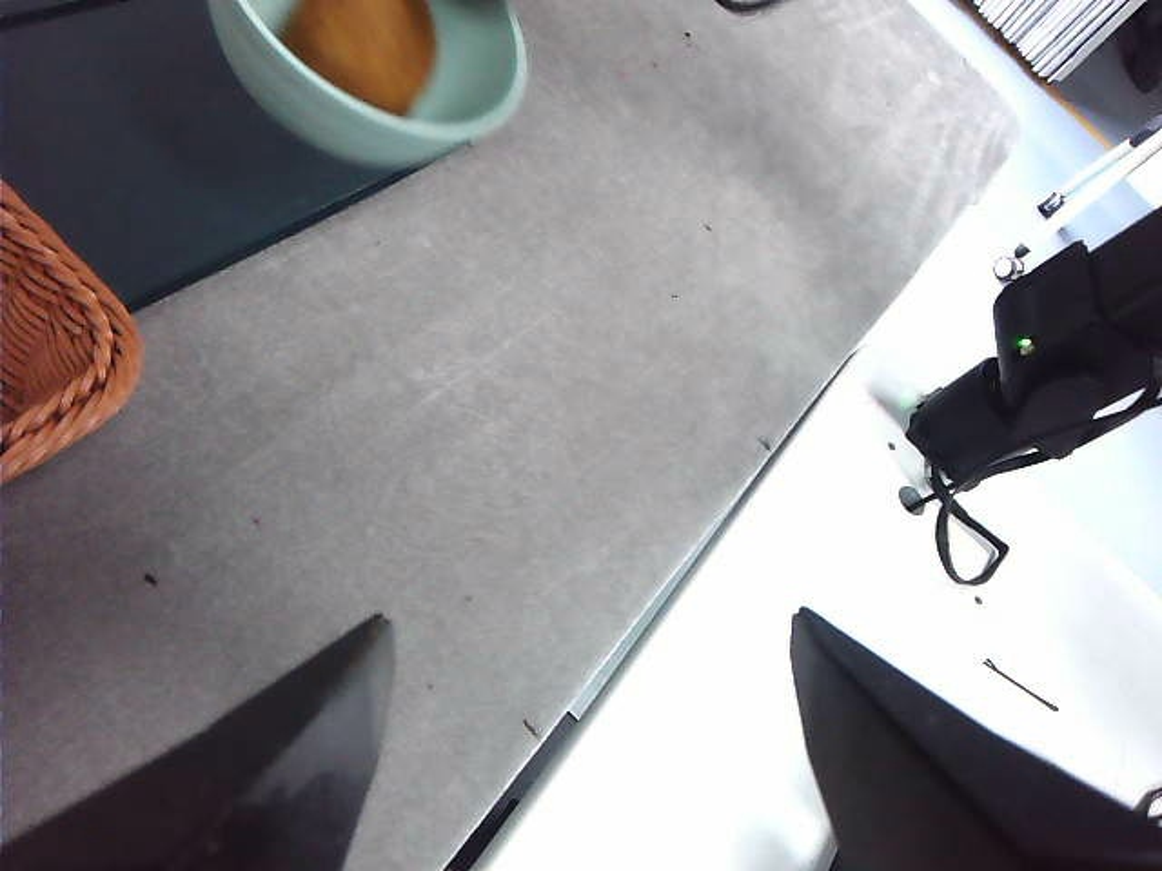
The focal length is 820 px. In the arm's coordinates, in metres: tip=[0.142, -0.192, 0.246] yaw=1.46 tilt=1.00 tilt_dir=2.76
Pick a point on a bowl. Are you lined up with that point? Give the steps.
Bowl: at (474, 89)
Going straight down, the gripper lands at: (357, 844)
Offset right in the image ≈ -0.008 m (measured parallel to the ground, though from here the point appears right of the landing spot)
Offset up in the image ≈ 0.322 m
Image right, in the arm's axes = (cos(yaw), sin(yaw)) = (cos(1.46), sin(1.46)) = (0.111, 0.994)
Image up, in the arm's axes = (-sin(yaw), cos(yaw)) = (-0.994, 0.111)
Move = offset right × image right + offset up × image up = -0.008 × (0.111, 0.994) + 0.322 × (-0.994, 0.111) = (-0.321, 0.028) m
Target = tip + move = (0.142, -0.192) + (-0.321, 0.028) = (-0.179, -0.164) m
Length of the move = √((-0.321)² + 0.028²) = 0.322 m
Lined up (within 0.02 m)? 0.322 ≥ 0.02, so no
